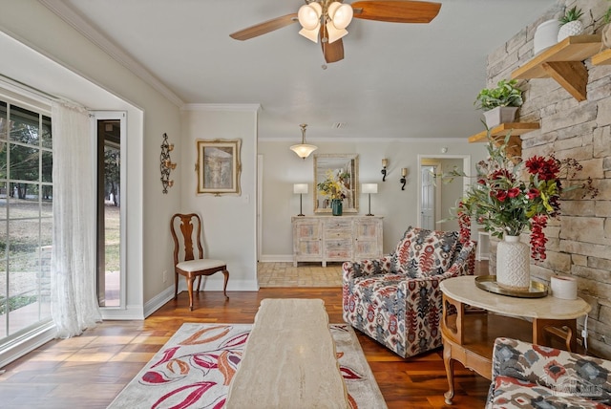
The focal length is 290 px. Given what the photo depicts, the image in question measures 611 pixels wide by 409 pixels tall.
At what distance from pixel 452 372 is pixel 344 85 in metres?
2.72

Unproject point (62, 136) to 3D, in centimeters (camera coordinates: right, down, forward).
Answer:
(-211, -59, 255)

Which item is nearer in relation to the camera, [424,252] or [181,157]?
[424,252]

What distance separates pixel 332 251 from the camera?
5410 mm

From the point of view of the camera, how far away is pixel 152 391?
187cm

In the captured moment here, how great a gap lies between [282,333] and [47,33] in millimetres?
2360

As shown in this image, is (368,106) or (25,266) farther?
(368,106)

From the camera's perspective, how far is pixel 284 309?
2004mm

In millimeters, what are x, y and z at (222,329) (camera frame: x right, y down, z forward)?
(-781, 1178, 2775)

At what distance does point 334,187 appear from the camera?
5.70m

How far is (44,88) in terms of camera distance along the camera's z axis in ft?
7.81

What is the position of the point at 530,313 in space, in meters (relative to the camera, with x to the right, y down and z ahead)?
(1.05, 0.51, 1.38)

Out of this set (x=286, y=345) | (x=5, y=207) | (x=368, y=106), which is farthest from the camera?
(x=368, y=106)

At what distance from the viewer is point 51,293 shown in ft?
8.44

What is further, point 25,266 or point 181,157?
point 181,157

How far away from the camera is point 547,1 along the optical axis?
6.08 feet

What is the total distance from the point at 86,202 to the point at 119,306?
1098mm

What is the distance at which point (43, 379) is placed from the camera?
78.8 inches

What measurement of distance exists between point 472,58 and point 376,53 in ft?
2.83

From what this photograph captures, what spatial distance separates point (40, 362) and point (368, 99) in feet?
13.0

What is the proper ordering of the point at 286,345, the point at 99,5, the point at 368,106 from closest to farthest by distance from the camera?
the point at 286,345, the point at 99,5, the point at 368,106

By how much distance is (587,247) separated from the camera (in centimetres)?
163

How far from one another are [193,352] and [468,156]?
5.84 metres
